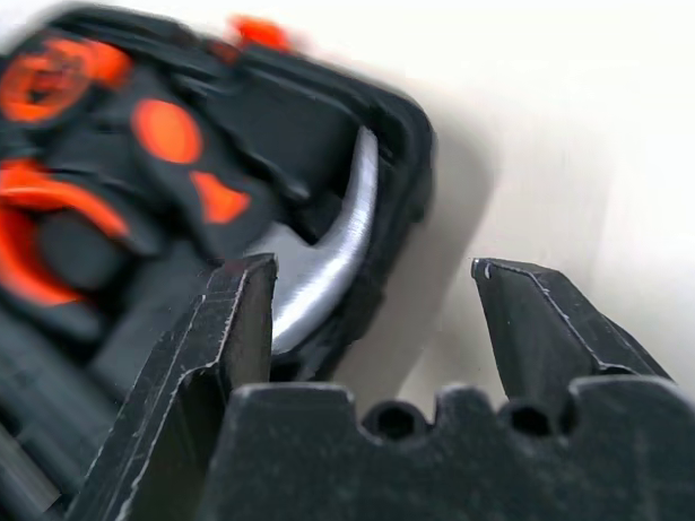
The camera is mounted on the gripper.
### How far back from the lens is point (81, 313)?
15.0 centimetres

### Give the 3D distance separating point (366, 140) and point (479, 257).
5.2 centimetres

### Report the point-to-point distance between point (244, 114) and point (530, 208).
10.6 centimetres

